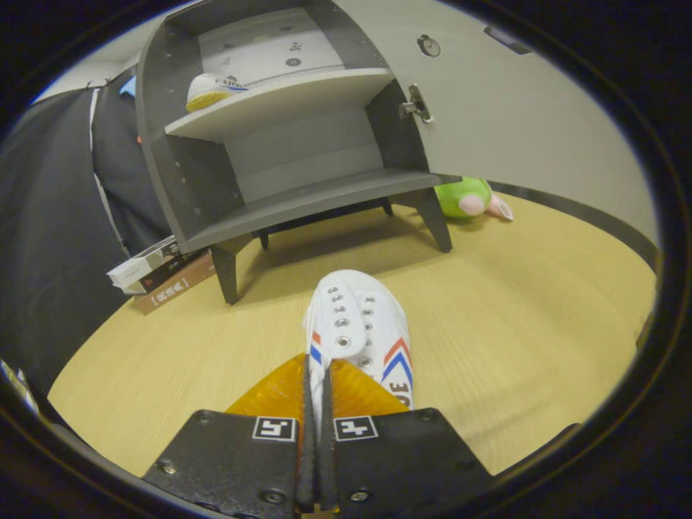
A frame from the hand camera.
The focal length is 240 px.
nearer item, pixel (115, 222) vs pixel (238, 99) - Pixel (238, 99).
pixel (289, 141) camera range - 42.5 centimeters.
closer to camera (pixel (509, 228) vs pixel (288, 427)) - Pixel (288, 427).
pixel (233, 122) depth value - 29.0 centimeters.
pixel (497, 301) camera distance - 22.2 centimeters.
